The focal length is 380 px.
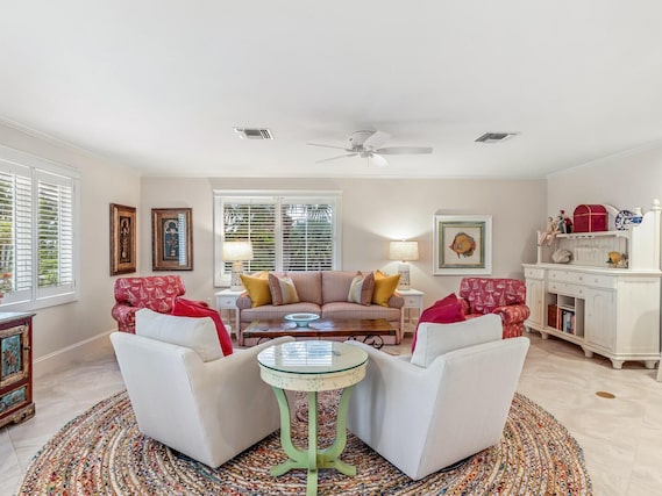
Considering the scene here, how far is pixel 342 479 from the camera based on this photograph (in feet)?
7.20

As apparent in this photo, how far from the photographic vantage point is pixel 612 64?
7.63 feet

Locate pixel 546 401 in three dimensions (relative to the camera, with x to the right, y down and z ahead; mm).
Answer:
(1849, 1319, 3285)

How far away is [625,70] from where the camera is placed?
2.40 m

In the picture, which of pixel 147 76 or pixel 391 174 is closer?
pixel 147 76

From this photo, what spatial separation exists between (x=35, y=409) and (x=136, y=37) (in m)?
2.93

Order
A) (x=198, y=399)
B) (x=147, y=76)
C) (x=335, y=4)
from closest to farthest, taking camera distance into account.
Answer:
(x=335, y=4), (x=198, y=399), (x=147, y=76)

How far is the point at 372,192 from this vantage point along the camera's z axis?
601 cm

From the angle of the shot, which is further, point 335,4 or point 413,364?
point 413,364

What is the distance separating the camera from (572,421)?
292cm

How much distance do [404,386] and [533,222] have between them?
4.96 meters

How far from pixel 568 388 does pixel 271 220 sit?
171 inches

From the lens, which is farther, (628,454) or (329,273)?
(329,273)

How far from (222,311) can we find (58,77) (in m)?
4.01

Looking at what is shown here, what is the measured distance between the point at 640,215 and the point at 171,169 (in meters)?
5.88

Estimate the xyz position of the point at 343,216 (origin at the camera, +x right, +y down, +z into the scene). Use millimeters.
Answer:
(199, -492, 5999)

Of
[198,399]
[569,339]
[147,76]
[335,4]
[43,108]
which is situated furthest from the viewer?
[569,339]

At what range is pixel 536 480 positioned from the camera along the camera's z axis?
7.19 feet

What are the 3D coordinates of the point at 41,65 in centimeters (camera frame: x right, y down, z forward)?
(-180, -113, 240)

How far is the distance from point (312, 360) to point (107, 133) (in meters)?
3.19

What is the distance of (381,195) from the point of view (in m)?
6.01

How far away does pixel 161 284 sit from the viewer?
4.67 meters

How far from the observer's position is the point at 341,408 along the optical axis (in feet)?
7.41
